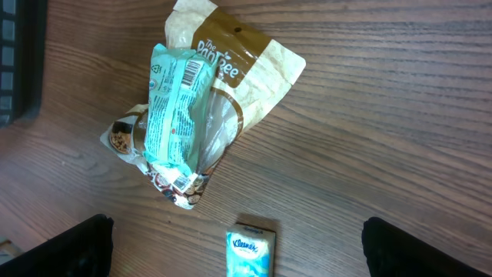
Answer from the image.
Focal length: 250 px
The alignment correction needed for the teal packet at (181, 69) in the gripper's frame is 0.062 meters left and 0.030 meters up.
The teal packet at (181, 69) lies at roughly 0.243 meters from the camera.
